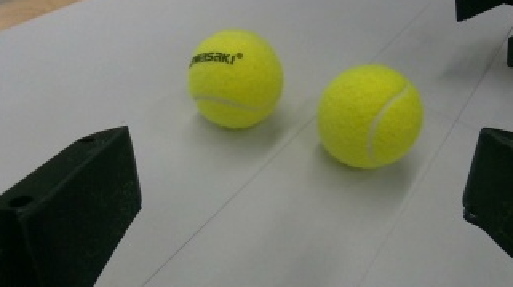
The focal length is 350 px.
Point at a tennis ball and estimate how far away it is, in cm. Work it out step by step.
Position in the image: (235, 78)
Edge pixels: (235, 31), (235, 126)
Size in the image = 126 - 31 = 95 px
True size ≈ 6.2 cm
Distance = focal length * true size / size in the image = 350 * 6.2 / 95 = 22.8 cm
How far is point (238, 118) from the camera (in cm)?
23.2
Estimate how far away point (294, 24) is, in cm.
36.3
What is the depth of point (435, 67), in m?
0.33
